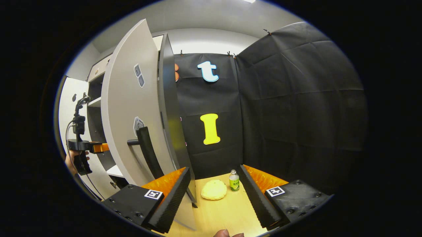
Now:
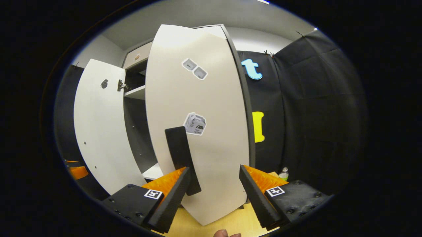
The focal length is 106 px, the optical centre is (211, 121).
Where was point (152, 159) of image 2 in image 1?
[111, 158]
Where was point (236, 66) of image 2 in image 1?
[157, 76]
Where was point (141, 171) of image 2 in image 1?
[105, 169]
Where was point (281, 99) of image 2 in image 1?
[238, 100]
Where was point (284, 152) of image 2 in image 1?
[245, 152]
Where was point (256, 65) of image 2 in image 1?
[213, 68]
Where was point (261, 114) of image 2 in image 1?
[215, 115]
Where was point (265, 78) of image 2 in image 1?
[223, 80]
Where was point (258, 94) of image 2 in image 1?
[213, 96]
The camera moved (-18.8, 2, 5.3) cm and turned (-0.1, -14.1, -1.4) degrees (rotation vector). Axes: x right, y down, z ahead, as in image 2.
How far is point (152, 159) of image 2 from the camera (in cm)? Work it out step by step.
Same point in image 1: (111, 158)
Lens distortion: too large to triangulate
Depth ≈ 51.7 cm
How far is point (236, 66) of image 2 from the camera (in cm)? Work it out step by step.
Same point in image 1: (157, 76)
Lens distortion: too large to triangulate
Depth ≈ 29.7 cm
